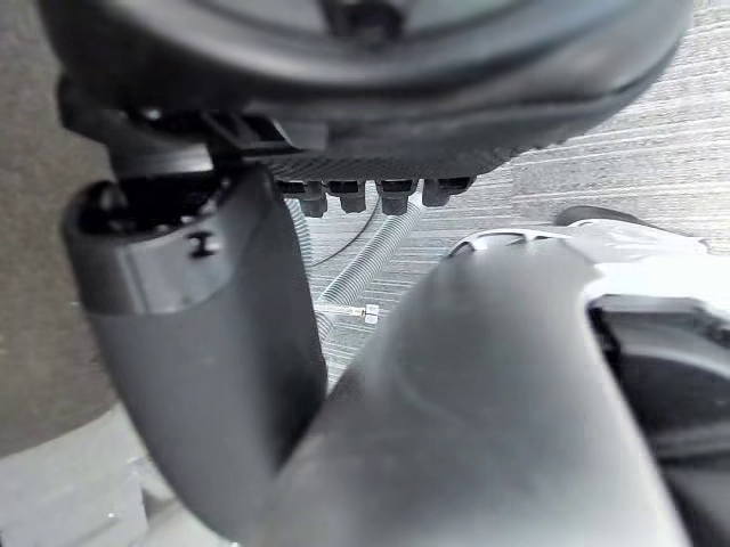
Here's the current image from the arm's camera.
deeper of point (200,246) and point (508,217): Point (508,217)
camera range to point (74,180): 115 millimetres
distance camera to point (443,158): 77 millimetres
point (33,405) distance from viewpoint: 115 millimetres
point (660,400) depth estimate: 65 millimetres
point (378,34) depth from viewpoint: 47 millimetres
